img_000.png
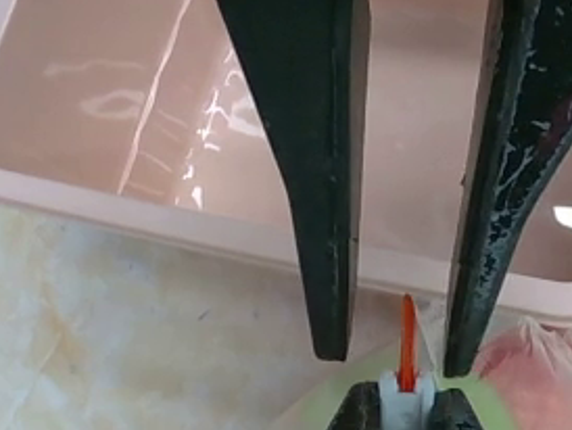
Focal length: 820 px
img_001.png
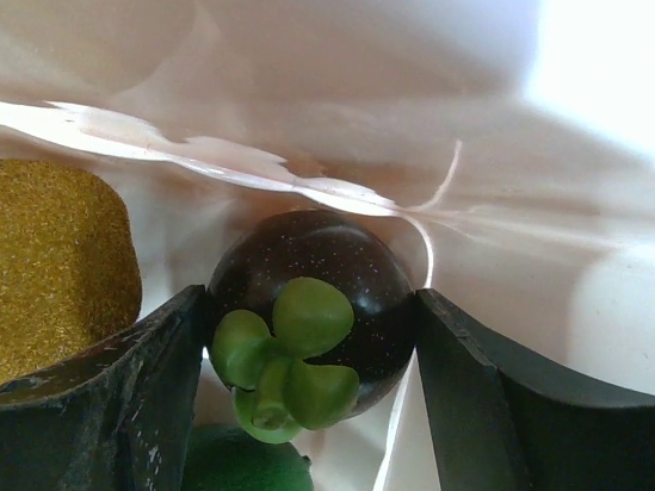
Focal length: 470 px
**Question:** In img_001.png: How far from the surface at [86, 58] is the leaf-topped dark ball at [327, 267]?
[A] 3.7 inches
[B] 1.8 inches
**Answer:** A

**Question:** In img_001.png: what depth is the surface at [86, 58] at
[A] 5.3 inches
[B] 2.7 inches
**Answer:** A

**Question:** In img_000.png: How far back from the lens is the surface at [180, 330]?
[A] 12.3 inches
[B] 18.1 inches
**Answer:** B

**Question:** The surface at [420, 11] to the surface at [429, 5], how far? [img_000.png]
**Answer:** 0.2 inches

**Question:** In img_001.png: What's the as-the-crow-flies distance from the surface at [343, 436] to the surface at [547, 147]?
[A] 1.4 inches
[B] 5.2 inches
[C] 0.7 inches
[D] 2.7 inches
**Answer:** B

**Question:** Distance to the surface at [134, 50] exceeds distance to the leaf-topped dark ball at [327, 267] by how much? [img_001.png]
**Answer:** 0.8 inches

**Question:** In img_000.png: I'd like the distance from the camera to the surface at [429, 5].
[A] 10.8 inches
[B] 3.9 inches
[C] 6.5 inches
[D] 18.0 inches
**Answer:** D

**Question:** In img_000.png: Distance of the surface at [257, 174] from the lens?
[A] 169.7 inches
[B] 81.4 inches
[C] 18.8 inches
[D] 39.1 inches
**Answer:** C

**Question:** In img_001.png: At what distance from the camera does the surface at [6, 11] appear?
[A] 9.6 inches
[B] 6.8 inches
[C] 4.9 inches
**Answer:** C

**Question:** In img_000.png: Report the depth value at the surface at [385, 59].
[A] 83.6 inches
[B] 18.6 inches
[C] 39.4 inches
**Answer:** B

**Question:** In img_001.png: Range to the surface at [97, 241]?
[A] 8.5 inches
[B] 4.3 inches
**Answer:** B

